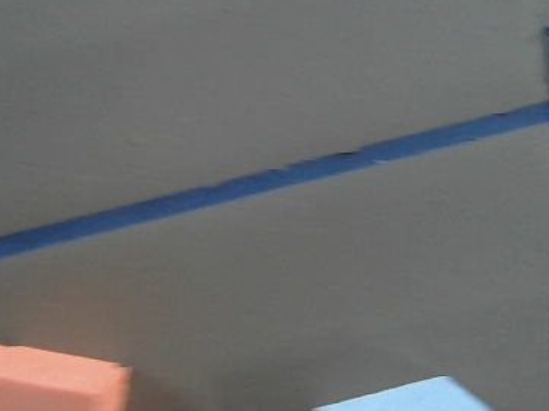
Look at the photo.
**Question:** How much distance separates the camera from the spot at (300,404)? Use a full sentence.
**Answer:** The camera sees the spot at (300,404) at a depth of 31.4 centimeters.

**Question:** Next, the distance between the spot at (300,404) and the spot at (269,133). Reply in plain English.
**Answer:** Straight-line distance, the spot at (300,404) to the spot at (269,133): 12.2 centimeters.

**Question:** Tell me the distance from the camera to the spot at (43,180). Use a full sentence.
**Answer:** As far as I can tell, the spot at (43,180) is 31.2 centimeters from the camera.

